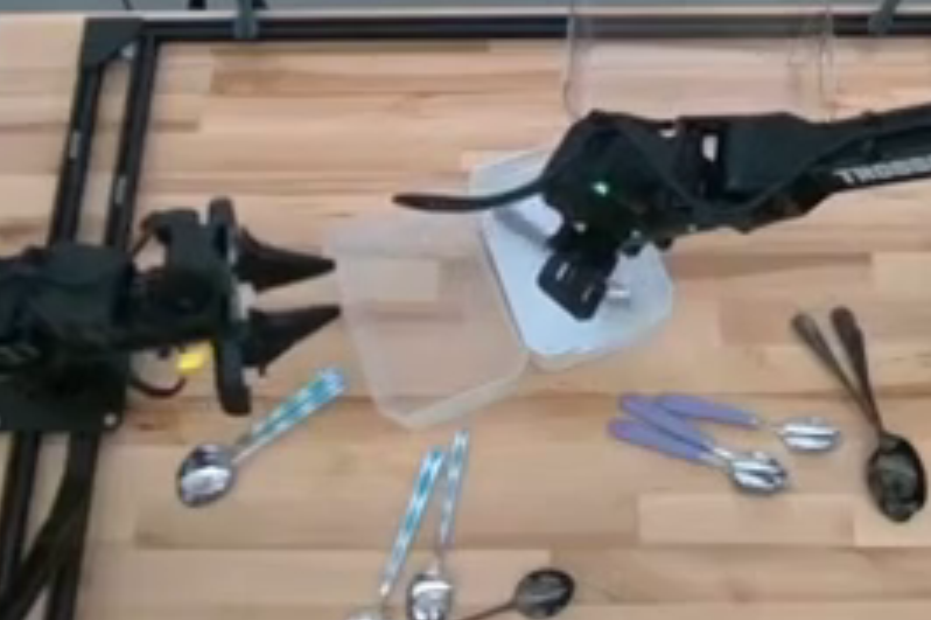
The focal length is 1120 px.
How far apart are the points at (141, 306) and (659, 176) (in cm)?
40.5
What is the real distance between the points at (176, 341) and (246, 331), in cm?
6.2
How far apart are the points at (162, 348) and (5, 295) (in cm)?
12.1
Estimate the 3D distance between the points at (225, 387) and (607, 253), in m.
0.322
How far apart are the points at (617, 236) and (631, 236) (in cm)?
1.5
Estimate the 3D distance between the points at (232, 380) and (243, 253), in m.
0.127
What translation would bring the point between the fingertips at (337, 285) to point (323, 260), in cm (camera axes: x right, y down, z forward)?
-1.3, -1.9, 0.8
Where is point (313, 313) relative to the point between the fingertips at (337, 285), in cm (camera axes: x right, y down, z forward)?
-1.4, 2.0, -2.9
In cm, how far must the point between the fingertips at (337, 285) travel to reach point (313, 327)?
4.1
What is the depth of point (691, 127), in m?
0.831
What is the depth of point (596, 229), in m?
0.924
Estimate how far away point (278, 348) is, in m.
0.878
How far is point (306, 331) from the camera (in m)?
0.881
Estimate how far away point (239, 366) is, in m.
0.815
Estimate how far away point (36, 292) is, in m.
0.774
